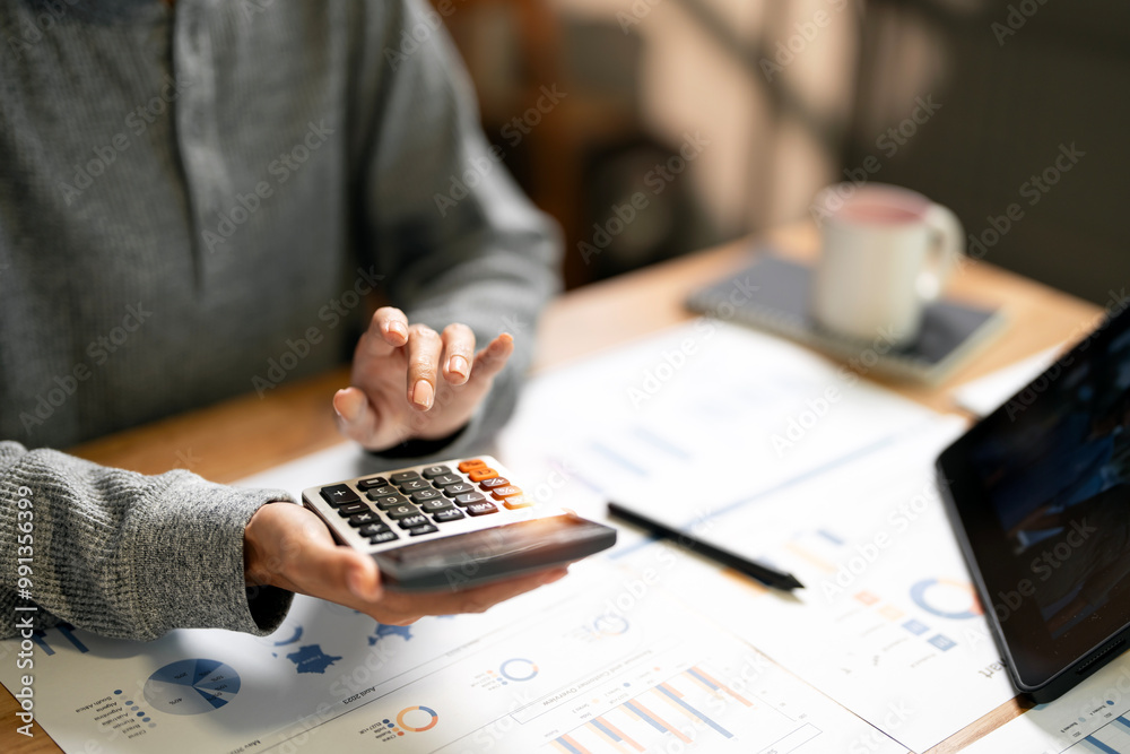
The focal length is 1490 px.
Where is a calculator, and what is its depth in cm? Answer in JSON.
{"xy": [453, 523], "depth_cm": 68.6}
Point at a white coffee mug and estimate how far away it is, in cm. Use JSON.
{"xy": [880, 260], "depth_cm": 99.3}
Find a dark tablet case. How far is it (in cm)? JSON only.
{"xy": [800, 326], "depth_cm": 104.3}
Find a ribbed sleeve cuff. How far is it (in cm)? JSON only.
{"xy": [202, 561], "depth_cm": 68.6}
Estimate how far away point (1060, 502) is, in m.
0.755
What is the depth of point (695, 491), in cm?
84.7
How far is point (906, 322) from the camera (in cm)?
101.4
